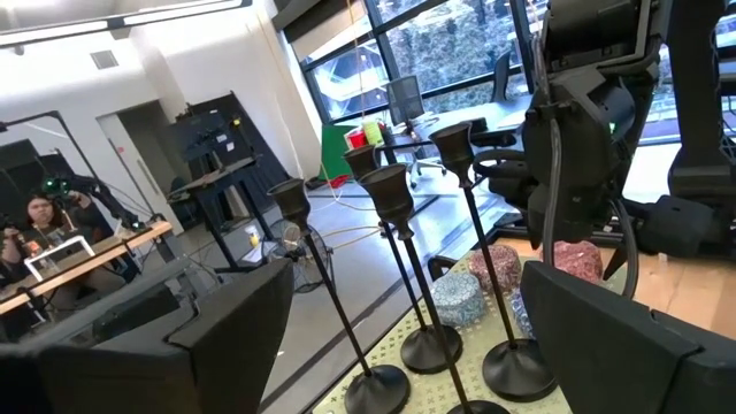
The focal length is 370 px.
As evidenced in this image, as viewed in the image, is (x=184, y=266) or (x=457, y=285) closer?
(x=457, y=285)

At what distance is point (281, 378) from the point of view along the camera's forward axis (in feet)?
6.699

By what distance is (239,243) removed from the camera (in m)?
3.671

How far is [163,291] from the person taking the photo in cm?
267.3

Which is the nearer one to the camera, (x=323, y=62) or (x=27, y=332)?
(x=27, y=332)

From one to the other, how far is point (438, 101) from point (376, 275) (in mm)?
2069

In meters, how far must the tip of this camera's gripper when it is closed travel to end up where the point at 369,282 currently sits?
2.580

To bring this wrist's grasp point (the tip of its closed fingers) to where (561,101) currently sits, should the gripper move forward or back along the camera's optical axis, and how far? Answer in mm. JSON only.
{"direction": "forward", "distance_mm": 155}

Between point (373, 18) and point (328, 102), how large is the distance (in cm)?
119.3

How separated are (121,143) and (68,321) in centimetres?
269.6

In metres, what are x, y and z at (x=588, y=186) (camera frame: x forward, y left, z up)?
(0.276, -0.162, 0.018)

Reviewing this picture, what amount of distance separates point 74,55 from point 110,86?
0.443 m

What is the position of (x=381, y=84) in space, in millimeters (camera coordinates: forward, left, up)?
(4169, -109, 1414)

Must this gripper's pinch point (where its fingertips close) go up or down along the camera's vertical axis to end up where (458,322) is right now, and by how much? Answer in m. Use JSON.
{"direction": "down", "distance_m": 0.109}

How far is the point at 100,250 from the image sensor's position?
268.2cm

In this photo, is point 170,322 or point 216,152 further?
point 216,152

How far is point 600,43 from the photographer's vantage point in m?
0.289

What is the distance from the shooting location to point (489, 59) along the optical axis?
343.1cm

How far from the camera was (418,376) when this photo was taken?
0.387 m

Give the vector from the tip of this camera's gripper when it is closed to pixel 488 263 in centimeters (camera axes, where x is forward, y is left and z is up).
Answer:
(20.1, -8.7, -2.5)

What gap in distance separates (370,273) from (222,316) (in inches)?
107.40

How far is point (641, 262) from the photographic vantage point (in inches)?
24.22

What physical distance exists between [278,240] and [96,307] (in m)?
1.350

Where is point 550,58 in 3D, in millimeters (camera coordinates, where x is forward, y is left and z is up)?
(316, -153, 131)

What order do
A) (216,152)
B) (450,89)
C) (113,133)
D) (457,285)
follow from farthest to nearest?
1. (113,133)
2. (450,89)
3. (216,152)
4. (457,285)

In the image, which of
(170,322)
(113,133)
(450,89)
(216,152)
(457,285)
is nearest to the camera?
(170,322)

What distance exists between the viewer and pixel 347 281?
2.772m
